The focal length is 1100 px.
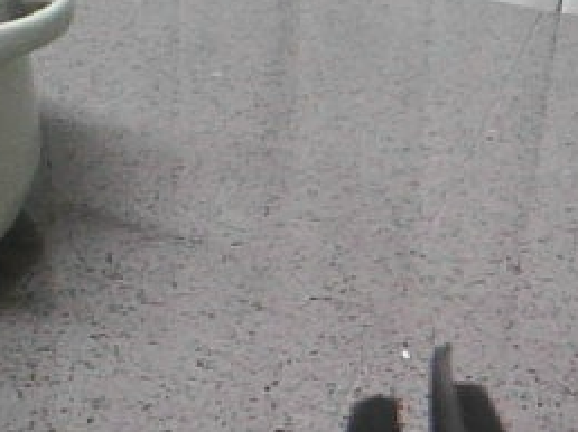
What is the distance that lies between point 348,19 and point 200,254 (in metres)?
0.29

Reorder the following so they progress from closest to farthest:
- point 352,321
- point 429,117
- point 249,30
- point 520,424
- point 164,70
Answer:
point 520,424, point 352,321, point 429,117, point 164,70, point 249,30

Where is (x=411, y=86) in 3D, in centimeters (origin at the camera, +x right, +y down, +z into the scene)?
(7.1, -7.5, 63.3)

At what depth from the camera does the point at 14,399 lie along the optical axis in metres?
0.40

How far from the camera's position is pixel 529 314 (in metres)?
0.45

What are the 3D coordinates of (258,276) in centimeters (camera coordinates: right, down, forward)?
(-1.2, 2.5, 46.2)

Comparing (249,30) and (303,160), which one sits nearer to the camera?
(303,160)

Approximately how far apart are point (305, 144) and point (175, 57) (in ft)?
0.42

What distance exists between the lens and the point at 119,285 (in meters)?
0.46

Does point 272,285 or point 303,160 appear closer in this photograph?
point 272,285

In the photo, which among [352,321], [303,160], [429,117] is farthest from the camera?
[429,117]

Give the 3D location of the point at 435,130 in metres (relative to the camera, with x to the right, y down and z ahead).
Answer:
(0.078, -0.046, 0.584)

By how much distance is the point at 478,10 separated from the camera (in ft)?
2.43

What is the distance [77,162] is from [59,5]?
17.2 centimetres

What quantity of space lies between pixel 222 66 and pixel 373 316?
0.25m

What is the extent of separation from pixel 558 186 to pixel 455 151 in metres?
0.06

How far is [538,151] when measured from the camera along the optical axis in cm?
56.9

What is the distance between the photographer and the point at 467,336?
43.1 centimetres

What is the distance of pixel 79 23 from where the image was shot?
0.69m

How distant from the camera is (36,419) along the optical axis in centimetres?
38.8

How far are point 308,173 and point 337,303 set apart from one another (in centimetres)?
10.6

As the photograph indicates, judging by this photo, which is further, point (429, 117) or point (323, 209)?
point (429, 117)

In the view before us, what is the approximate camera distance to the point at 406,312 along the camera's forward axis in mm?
444
